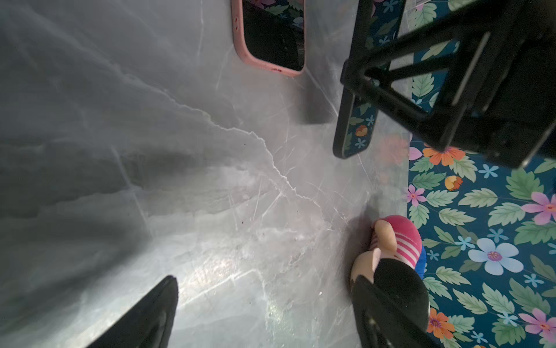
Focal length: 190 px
<question>Depth-wise, the case near (271, 39) or the held phone near (358, 120): which comes first?</question>
<answer>The case, it seems.</answer>
<question>What's the range from the camera to pixel (170, 172) (mm)?</question>
<answer>118 mm, roughly.</answer>
<question>Could you estimate how far pixel (129, 24) is from the camera (mm)?</question>
<answer>Pixel (129, 24) sits about 100 mm away.</answer>
<question>Give me the depth of pixel (426, 269). [mm]</question>
<answer>It's 600 mm away.</answer>
<question>Is pixel (202, 177) more than 300 mm from where the picture was taken?</question>
<answer>No.</answer>
<question>Seen from the camera, which is farther off, pixel (289, 73) or pixel (120, 188)?</question>
<answer>The farther one is pixel (289, 73).</answer>
<question>Give me the range from the camera to pixel (109, 25). [mm]</question>
<answer>Approximately 94 mm.</answer>
